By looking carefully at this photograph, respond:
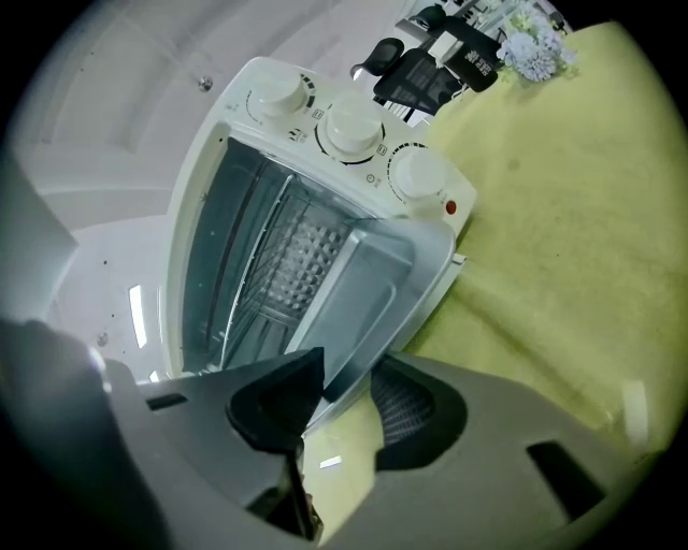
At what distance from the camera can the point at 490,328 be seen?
98 mm

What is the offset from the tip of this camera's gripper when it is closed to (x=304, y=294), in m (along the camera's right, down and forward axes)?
(-0.104, 0.012, 0.315)

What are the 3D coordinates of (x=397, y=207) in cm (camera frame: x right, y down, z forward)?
(4.2, -5.2, 12.6)

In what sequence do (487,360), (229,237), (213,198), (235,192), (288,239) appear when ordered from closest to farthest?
(487,360), (213,198), (235,192), (229,237), (288,239)

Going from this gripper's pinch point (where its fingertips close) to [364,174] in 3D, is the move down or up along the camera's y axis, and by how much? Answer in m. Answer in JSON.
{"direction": "up", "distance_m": 0.127}

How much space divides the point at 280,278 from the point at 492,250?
0.416m

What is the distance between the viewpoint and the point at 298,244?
379mm

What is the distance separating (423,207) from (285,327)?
0.418 meters

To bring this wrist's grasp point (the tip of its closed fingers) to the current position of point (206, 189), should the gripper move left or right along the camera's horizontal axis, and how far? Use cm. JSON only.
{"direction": "left", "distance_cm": 11.7}

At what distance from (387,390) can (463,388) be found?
45 mm

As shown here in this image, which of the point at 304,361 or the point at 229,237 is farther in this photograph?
the point at 229,237

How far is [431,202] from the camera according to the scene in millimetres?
127

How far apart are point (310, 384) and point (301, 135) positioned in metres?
0.167

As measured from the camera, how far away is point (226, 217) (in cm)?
15.8

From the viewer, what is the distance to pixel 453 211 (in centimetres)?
13.2

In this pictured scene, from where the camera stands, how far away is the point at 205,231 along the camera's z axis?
0.449 feet

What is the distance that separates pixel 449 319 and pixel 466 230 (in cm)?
10.3

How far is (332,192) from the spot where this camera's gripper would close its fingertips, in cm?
13.0

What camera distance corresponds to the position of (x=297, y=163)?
0.113m

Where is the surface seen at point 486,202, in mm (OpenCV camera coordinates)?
(159, -78, 143)

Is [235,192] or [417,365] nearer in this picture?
[417,365]

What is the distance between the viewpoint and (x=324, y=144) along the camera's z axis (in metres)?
0.103

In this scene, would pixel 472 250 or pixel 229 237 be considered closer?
pixel 472 250

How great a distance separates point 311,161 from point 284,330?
39.9 centimetres

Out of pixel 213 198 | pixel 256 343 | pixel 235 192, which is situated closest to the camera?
pixel 213 198

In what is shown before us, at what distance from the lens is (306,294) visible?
42.3 centimetres

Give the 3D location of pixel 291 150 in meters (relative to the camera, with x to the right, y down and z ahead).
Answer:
(-0.041, -0.091, 0.104)
